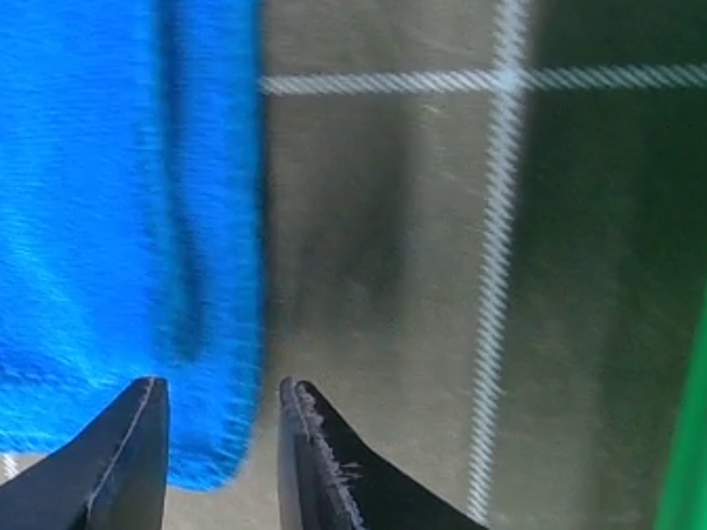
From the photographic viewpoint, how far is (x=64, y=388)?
162 millimetres

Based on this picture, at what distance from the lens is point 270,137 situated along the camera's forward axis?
145mm

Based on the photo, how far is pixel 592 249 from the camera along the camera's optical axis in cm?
14.5

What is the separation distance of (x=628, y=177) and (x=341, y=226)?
1.85 inches

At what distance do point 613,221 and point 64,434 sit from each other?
0.11 meters

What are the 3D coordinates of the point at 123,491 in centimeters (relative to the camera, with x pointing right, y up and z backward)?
(-2.6, -2.6, -9.0)

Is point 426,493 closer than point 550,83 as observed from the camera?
Yes

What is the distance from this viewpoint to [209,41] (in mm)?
138

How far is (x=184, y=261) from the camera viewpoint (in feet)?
0.49

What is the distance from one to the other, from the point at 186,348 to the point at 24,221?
39 mm

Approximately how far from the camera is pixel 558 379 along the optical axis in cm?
15.4

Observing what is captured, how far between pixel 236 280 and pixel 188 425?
32mm

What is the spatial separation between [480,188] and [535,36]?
2.5 cm

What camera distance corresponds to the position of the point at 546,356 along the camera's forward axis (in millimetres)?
152

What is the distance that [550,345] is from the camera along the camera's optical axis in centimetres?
15.2

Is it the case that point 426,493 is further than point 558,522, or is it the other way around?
point 558,522

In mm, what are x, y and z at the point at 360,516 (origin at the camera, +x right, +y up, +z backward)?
(1, -26, -86)

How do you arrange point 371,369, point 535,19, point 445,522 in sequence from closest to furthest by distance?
point 445,522 → point 535,19 → point 371,369

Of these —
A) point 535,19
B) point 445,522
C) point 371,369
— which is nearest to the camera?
point 445,522

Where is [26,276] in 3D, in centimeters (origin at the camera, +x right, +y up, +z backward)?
(-6.4, -0.2, -15.5)

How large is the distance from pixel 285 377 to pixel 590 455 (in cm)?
5.8

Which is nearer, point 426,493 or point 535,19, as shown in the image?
point 426,493

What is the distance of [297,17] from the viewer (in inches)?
5.40
